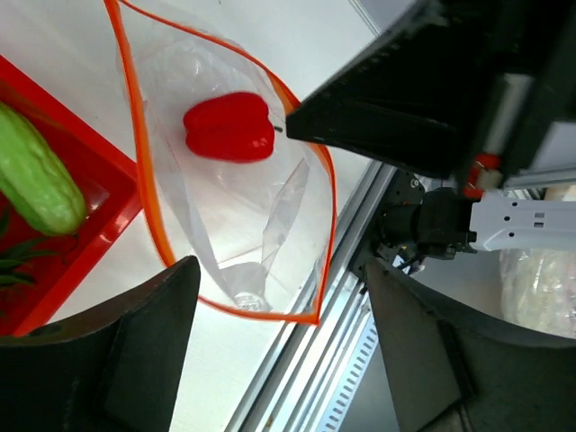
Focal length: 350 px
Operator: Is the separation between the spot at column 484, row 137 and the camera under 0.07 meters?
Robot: no
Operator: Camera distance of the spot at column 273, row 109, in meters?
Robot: 0.447 meters
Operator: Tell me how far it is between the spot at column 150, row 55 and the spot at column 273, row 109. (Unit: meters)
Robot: 0.152 meters
